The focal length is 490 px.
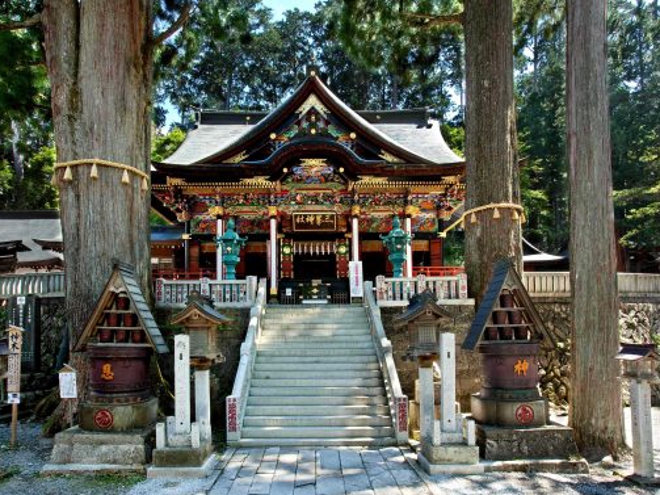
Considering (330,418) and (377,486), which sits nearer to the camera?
(377,486)

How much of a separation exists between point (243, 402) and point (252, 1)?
39.0 m

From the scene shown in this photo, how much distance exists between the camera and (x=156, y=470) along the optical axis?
5.79 m

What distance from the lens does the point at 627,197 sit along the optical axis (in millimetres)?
22078

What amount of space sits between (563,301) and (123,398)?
10022mm

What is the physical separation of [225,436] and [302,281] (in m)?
8.10

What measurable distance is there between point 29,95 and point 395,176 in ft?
30.5

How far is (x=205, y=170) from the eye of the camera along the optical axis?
14.2 m

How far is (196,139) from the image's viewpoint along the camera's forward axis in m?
19.6

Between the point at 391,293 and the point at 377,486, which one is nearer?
the point at 377,486

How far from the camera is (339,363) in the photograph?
939 centimetres

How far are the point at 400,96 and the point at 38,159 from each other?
26.2 meters

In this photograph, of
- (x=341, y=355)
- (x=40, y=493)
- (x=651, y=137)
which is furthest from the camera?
(x=651, y=137)

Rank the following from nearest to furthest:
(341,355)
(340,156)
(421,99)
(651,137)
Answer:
1. (341,355)
2. (340,156)
3. (651,137)
4. (421,99)

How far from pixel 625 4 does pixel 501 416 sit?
140 feet

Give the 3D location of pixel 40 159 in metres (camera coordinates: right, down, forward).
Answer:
(-17.71, -5.36, 29.99)

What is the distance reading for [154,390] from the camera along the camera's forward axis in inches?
334

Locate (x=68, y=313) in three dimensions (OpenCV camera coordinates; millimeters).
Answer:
(-4054, 1020, 7605)

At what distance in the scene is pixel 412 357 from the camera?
6861mm

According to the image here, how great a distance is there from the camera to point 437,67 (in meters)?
38.6

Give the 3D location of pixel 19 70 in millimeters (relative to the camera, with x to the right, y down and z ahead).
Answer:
(-5552, -3159, 8781)

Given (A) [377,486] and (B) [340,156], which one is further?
(B) [340,156]

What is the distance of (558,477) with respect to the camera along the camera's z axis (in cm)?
586
